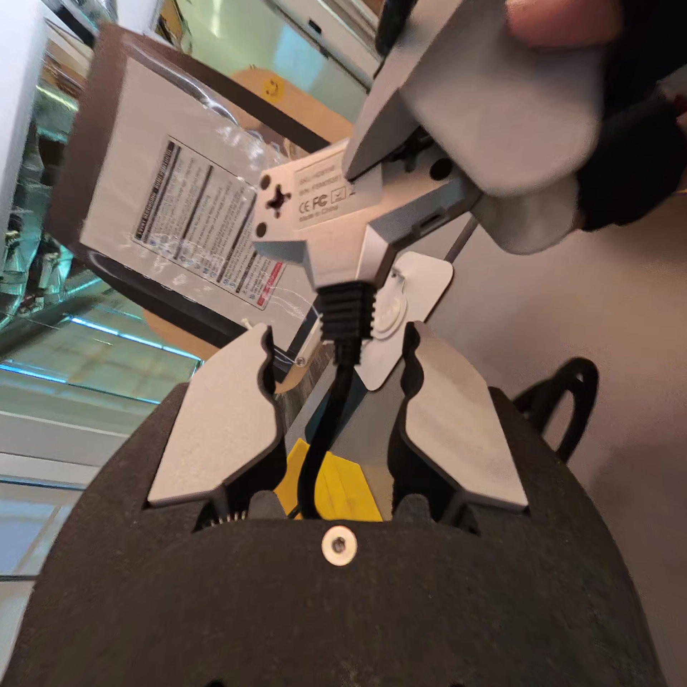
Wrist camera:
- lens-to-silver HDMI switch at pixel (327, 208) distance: 112 millimetres
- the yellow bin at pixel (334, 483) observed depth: 342 millimetres
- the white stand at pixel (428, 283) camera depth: 433 millimetres
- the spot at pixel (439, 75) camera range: 74 millimetres
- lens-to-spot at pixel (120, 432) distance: 2995 millimetres
